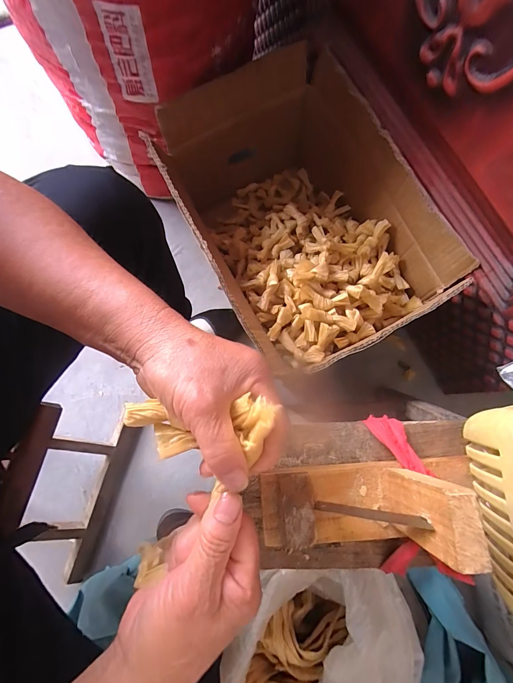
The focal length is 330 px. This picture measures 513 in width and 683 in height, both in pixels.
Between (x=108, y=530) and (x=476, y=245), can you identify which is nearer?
(x=476, y=245)

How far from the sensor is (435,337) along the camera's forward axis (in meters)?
0.621

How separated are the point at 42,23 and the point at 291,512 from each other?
0.648m

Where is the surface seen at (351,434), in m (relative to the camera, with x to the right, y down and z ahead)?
(0.091, 0.090, 0.317)

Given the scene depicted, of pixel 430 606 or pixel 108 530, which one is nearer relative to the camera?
pixel 430 606

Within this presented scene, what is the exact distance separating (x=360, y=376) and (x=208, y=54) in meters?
0.611

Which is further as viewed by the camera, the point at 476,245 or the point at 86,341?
the point at 476,245

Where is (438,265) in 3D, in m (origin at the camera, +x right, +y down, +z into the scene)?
(0.272, -0.114, 0.492)

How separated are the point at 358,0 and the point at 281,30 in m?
0.176

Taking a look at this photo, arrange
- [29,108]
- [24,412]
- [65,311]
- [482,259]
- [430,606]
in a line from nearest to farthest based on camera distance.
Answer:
[65,311], [24,412], [482,259], [430,606], [29,108]

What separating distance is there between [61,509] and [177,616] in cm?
57.4

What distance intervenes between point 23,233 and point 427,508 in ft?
1.058

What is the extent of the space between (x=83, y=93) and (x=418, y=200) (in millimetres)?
551

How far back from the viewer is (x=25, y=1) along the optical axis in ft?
1.330

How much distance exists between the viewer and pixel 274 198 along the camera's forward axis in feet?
2.305

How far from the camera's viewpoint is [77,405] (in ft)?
2.215

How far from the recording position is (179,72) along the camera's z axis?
48.8 cm

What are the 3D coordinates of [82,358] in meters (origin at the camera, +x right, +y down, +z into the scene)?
(-0.369, 0.036, 0.699)

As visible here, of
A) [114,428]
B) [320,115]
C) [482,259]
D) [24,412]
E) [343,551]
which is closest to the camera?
[343,551]

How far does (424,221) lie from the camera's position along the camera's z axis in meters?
0.476

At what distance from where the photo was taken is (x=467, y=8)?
0.317 metres

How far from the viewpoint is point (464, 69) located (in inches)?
13.36

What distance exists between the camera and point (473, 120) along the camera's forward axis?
361 millimetres
